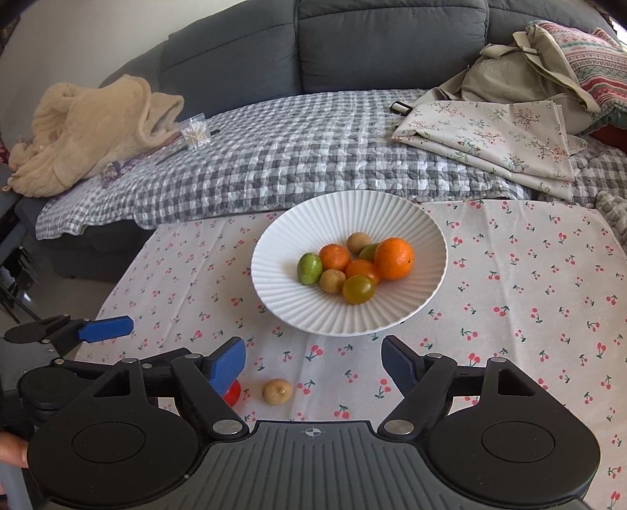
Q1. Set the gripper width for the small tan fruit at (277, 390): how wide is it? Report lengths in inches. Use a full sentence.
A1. The real width of the small tan fruit at (277, 390) is roughly 1.1 in.

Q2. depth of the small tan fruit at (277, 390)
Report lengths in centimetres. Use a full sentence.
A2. Seen from the camera, the small tan fruit at (277, 390) lies at a depth of 24.7 cm.

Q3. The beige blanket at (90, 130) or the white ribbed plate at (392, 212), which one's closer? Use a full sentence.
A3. Of the white ribbed plate at (392, 212) and the beige blanket at (90, 130), the one in front from the camera's view is the white ribbed plate.

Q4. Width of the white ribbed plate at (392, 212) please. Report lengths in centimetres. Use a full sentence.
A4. From the image, the width of the white ribbed plate at (392, 212) is estimated at 21.2 cm.

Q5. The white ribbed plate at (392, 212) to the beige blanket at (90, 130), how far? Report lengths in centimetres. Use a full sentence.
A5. distance from the white ribbed plate at (392, 212) to the beige blanket at (90, 130) is roughly 119.7 cm

